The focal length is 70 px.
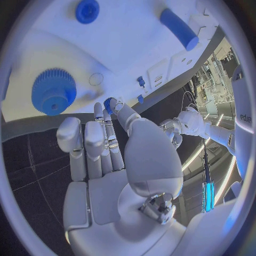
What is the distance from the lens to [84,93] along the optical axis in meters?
0.110

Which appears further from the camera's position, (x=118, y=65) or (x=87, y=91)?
(x=87, y=91)

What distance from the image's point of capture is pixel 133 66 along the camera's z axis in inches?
4.32

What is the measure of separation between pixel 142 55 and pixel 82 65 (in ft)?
0.280

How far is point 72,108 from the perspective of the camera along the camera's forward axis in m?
0.125

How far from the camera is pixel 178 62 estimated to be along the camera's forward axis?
0.126 metres

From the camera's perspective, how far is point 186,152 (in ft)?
3.334

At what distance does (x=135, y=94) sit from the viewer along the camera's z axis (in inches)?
8.90

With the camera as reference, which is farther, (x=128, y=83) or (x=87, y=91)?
(x=128, y=83)

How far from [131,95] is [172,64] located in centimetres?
14.0

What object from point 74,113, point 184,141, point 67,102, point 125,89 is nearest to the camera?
point 67,102

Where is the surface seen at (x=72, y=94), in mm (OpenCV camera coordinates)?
(-72, -37, 78)

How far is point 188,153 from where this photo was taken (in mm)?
1016

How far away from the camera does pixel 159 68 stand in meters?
0.133

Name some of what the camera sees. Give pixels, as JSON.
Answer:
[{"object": "large blue gear", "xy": [53, 92]}, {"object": "blue cylinder", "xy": [178, 27]}]

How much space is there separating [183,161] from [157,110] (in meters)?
1.069

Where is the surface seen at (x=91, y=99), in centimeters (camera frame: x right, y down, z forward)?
(-7.1, -4.8, 13.7)

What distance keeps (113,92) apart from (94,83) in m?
0.060
